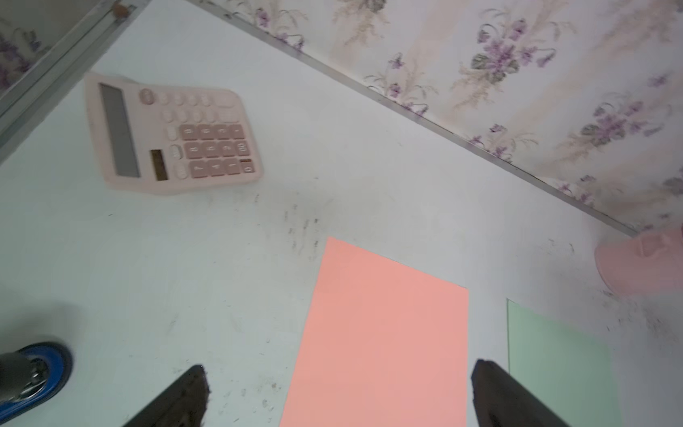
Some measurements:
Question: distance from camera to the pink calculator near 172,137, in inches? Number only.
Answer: 11.4

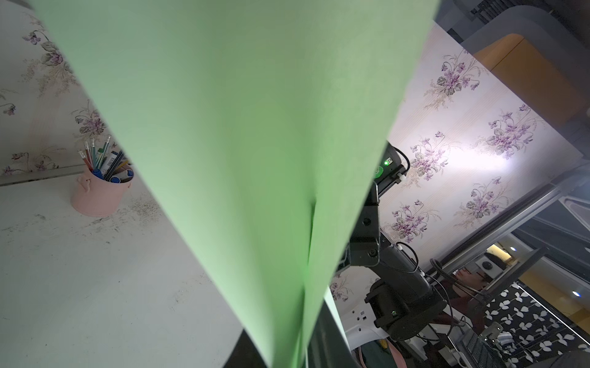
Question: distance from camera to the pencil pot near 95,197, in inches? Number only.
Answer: 19.4

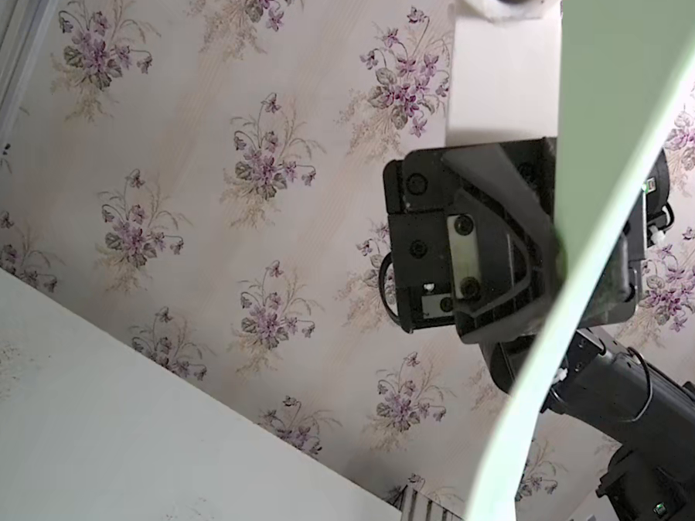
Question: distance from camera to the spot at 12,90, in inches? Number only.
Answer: 31.7

